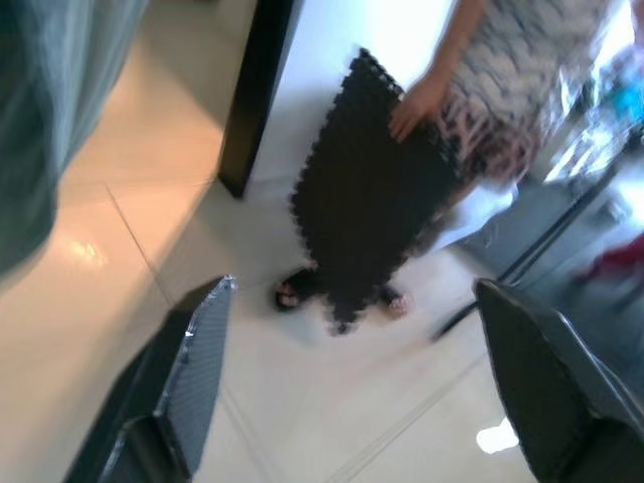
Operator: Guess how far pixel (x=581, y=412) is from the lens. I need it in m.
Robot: 0.070 meters
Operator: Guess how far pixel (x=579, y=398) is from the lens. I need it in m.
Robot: 0.070 meters
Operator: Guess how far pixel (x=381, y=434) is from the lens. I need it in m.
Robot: 1.033 meters
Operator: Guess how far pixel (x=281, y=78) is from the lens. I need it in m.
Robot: 1.205 meters
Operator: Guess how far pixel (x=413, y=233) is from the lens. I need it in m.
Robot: 0.867 meters
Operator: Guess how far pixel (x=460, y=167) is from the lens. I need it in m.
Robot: 0.805 meters
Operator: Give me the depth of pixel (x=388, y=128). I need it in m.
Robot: 0.909 meters
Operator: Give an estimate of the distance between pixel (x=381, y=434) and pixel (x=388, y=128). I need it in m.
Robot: 0.762 meters
